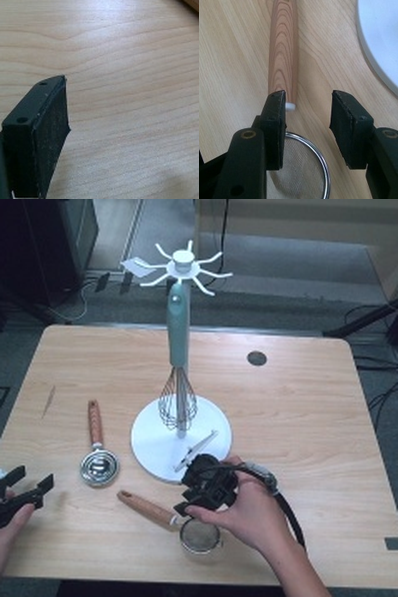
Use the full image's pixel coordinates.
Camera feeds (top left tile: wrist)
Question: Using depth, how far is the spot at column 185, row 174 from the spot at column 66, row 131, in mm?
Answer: 58 mm

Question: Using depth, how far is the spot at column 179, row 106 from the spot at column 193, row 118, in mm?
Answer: 10 mm

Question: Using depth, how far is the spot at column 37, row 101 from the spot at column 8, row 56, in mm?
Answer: 85 mm

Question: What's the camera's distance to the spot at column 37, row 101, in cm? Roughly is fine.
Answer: 8 cm

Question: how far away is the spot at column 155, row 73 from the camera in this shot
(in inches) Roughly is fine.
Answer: 6 in

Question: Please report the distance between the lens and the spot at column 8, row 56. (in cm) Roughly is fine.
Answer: 15 cm

